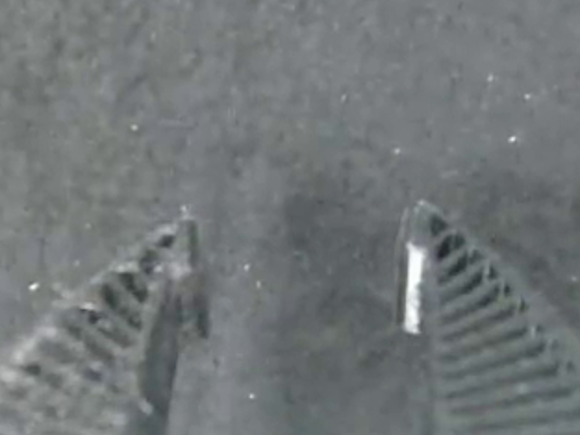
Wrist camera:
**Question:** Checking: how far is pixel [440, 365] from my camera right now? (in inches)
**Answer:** Approximately 4.0 inches.

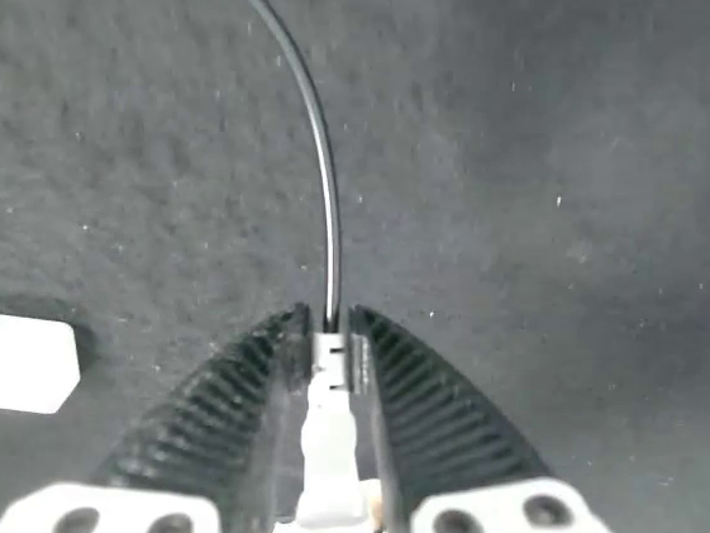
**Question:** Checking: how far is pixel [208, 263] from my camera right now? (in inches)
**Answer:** Approximately 7.8 inches.

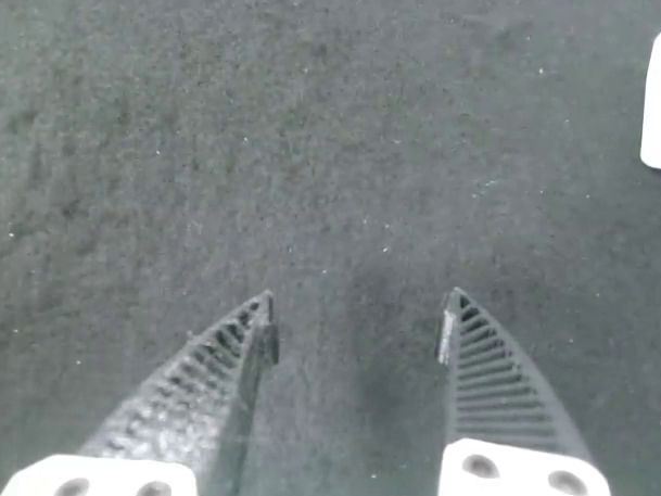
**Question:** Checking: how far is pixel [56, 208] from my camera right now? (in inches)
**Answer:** Approximately 6.8 inches.

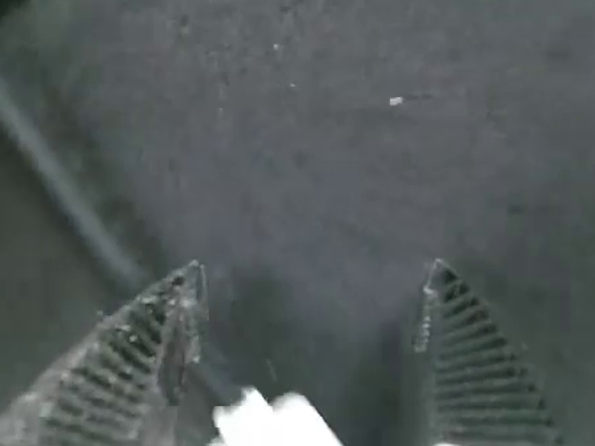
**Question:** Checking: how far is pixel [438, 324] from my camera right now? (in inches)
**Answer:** Approximately 4.3 inches.

